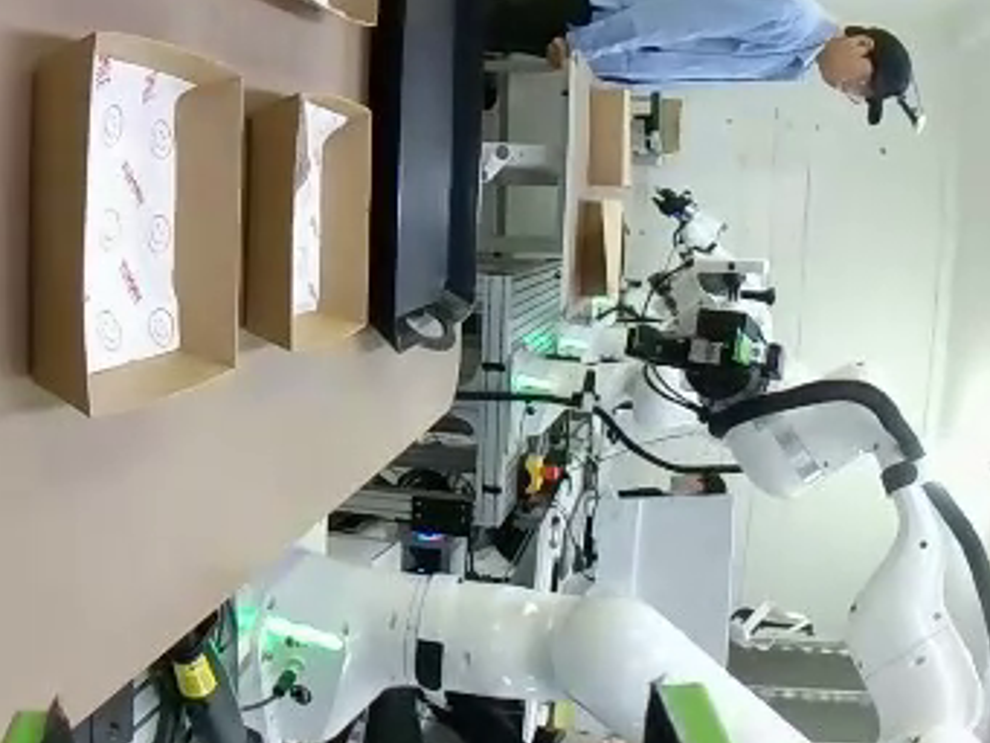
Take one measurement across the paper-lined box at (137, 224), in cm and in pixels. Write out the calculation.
True span ≈ 15.5 cm
Endpoints: (137, 39), (137, 404)
Apparent span = 404 − 39 = 365 px
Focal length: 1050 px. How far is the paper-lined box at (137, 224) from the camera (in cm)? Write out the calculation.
Depth = focal length × true span / apparent span = 1050 × 15.5 / 365 = 44.6 cm
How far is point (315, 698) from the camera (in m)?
1.038
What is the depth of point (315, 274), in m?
0.674
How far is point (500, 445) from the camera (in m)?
2.694
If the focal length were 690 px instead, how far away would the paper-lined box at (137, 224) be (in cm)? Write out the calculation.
Depth = focal length × true span / apparent span = 690 × 15.5 / 365 = 29.3 cm
